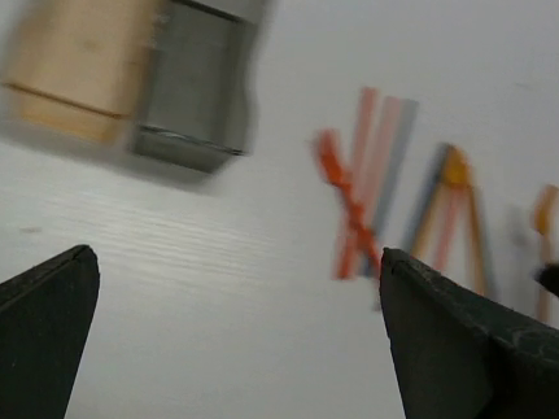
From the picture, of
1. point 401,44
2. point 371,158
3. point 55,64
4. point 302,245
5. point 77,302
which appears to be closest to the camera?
point 77,302

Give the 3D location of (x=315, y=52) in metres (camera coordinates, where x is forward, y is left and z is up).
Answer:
(0.472, -0.033, 0.146)

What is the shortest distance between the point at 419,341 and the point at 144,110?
300mm

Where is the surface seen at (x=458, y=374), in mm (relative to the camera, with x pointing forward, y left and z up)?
(92, -32, -29)

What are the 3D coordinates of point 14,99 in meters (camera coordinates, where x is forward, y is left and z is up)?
(0.314, 0.169, 0.070)

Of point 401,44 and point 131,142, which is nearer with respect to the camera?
point 131,142

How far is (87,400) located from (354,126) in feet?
1.037

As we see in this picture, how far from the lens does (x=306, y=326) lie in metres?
0.412

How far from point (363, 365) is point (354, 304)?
0.050m

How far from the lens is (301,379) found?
1.317 ft

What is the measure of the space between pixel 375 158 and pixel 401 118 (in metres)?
0.055

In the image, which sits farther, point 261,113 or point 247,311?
point 261,113

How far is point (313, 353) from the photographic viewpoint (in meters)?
0.410

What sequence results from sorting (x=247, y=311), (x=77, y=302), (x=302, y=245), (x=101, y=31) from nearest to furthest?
(x=77, y=302) < (x=101, y=31) < (x=247, y=311) < (x=302, y=245)

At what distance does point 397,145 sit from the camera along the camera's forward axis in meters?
0.489

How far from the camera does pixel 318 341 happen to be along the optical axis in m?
0.414

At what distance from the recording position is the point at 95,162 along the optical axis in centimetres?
37.0

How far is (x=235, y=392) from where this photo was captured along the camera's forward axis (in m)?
0.378

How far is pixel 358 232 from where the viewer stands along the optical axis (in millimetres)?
449

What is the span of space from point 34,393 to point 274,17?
418 millimetres

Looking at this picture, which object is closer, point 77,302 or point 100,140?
point 77,302

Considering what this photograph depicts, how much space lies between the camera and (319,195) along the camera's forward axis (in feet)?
1.452

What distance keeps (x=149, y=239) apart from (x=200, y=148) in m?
0.080
